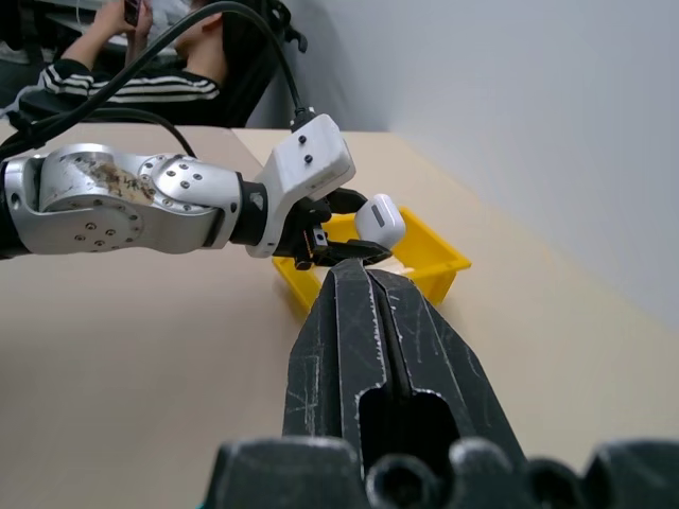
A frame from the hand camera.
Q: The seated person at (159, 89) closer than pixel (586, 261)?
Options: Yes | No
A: No
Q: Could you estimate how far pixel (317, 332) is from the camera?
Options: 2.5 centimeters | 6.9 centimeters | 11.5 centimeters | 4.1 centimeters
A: 6.9 centimeters
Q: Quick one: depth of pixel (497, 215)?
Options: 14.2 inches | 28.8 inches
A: 28.8 inches
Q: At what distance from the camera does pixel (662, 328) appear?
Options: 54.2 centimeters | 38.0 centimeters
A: 54.2 centimeters
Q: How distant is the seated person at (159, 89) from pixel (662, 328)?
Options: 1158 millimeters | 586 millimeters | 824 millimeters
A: 1158 millimeters
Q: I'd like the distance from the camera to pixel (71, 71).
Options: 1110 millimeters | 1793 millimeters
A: 1110 millimeters
